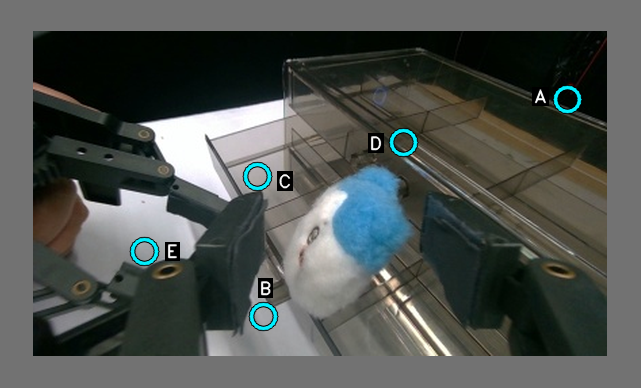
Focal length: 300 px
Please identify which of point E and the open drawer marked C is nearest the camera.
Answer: point E
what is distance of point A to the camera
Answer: 142 cm
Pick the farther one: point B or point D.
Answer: point B
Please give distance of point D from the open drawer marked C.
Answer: 17 cm
